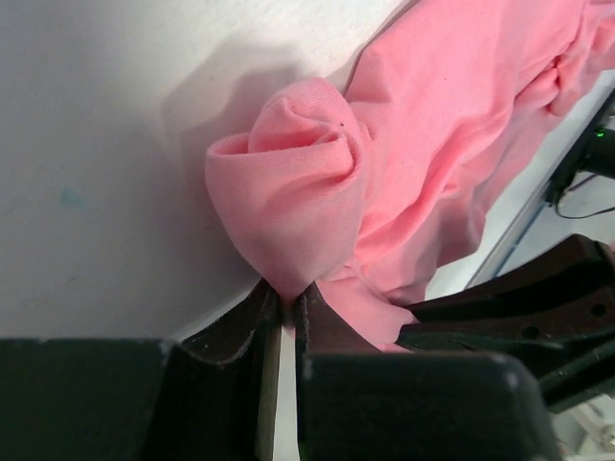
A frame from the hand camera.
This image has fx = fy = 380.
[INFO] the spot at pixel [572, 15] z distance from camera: 0.250 metres
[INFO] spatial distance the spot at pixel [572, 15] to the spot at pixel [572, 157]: 0.316 metres
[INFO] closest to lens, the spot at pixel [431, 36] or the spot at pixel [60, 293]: the spot at pixel [60, 293]
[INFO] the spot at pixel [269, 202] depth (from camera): 0.108 metres
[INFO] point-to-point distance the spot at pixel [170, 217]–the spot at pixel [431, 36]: 0.130 metres
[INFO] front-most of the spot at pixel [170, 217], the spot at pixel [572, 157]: the spot at pixel [170, 217]
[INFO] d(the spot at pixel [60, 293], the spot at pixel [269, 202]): 0.059 metres
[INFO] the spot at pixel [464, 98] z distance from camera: 0.197 metres
